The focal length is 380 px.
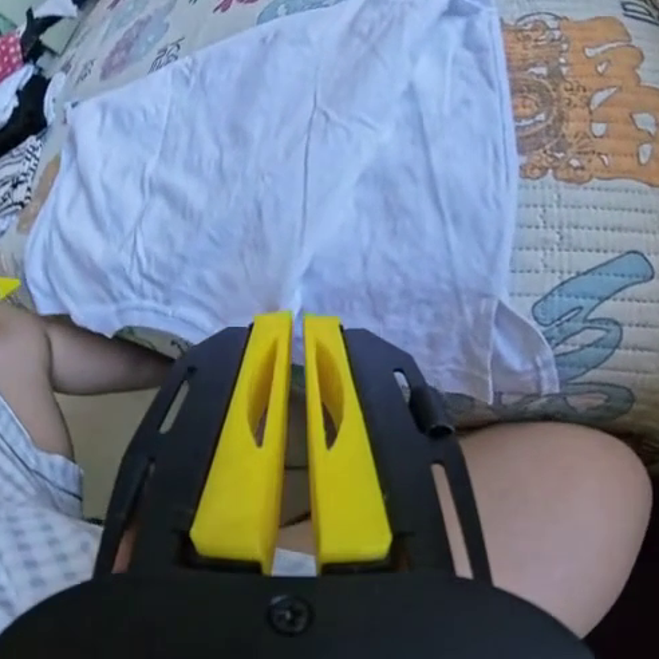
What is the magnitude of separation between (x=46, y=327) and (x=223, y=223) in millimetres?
351

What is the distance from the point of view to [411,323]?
0.208 meters

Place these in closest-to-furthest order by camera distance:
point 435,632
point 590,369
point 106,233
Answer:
point 435,632
point 590,369
point 106,233

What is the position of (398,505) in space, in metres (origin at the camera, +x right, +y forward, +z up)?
(0.013, 0.066, -0.033)

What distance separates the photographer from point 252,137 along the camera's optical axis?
27.6cm

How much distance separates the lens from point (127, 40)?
458 mm

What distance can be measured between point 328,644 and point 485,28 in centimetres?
33.4

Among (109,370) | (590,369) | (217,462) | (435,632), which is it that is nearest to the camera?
(435,632)

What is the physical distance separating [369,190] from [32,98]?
73.1 cm

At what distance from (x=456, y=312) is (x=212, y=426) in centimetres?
15.0

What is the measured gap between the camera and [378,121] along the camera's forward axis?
0.760 feet

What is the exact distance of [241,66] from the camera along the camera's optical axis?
30.2 centimetres

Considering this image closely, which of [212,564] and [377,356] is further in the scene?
[377,356]

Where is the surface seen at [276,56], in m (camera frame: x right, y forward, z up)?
(-0.043, 0.286, 0.245)

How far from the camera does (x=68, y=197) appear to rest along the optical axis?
0.385 m

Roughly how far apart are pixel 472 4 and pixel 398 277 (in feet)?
0.777

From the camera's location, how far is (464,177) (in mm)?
197

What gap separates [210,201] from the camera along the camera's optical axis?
28.3 centimetres

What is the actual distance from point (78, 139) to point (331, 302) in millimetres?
461

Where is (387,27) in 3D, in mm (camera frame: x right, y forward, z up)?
(51, 244, 240)

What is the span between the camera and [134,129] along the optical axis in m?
0.353

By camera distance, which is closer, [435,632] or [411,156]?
[435,632]
